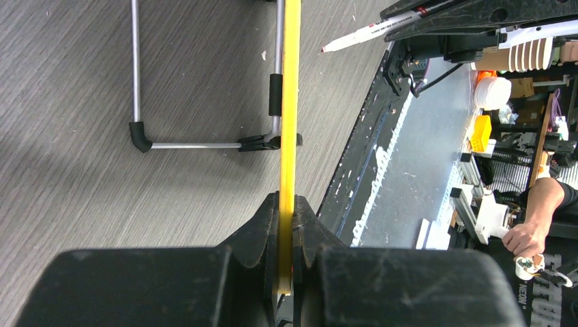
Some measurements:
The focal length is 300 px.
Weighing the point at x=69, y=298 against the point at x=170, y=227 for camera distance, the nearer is the point at x=69, y=298.
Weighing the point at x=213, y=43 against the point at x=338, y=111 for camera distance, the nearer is the point at x=213, y=43.
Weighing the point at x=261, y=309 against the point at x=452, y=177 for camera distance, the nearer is the point at x=261, y=309.
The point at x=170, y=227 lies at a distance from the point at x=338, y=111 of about 274 mm.
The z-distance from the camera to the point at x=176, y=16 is 250 mm.
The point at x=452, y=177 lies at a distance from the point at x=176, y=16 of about 809 mm.
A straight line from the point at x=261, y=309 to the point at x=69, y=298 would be 39 mm long.
